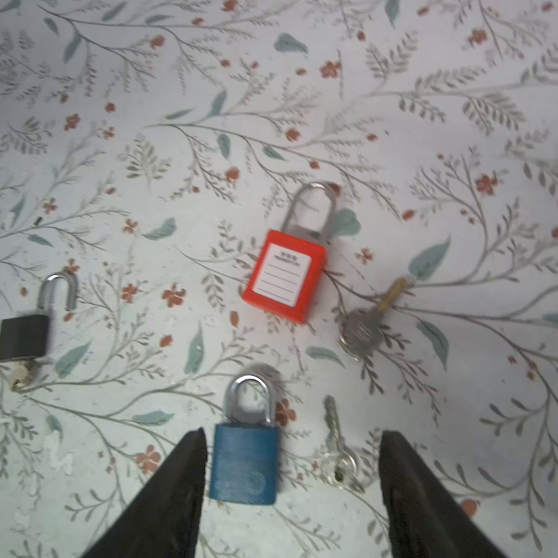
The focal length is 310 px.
Q: If someone said the camera shows the larger key at pixel 365,323 on the gripper's right, would you agree or disagree?
A: Agree.
Q: If a tool must reach the blue padlock at pixel 244,466 from the side facing the small silver key at pixel 338,459, is that right or left, from the camera's view?
A: Right.
Q: Picture this frame reflected across its vertical center line. On which side of the larger key at pixel 365,323, left or right, does the blue padlock at pixel 244,466 land?
A: Right.
